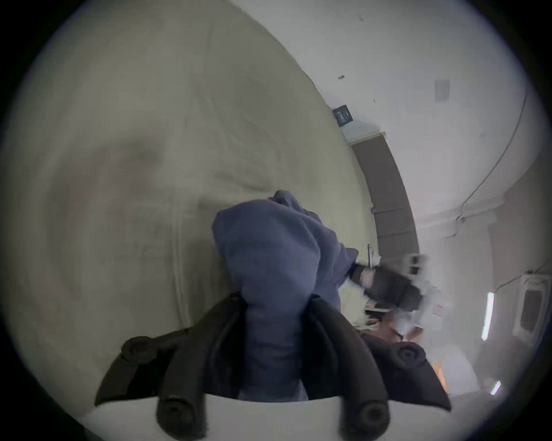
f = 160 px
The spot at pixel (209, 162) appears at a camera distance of 0.11 meters.
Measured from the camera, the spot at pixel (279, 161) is 0.19 meters away.
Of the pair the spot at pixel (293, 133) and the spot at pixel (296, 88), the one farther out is the spot at pixel (296, 88).
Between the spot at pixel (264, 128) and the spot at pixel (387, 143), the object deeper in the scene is the spot at pixel (387, 143).
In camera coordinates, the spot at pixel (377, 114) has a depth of 0.91 meters.
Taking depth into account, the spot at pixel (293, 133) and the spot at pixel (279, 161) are 0.09 meters apart.
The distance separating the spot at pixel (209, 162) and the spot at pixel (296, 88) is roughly 0.41 meters.
